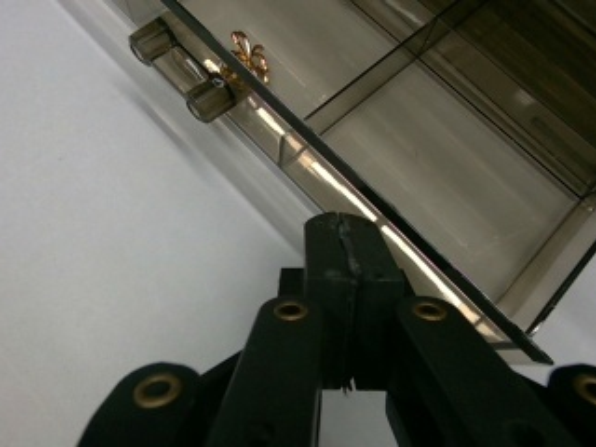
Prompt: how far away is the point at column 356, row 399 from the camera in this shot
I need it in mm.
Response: 105mm.

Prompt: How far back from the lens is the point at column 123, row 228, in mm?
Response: 116mm.

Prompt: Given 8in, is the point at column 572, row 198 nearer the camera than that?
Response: Yes.

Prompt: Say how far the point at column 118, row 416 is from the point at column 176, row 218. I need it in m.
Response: 0.07m.

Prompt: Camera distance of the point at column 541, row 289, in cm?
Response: 12cm.

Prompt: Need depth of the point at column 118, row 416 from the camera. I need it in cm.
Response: 5cm.

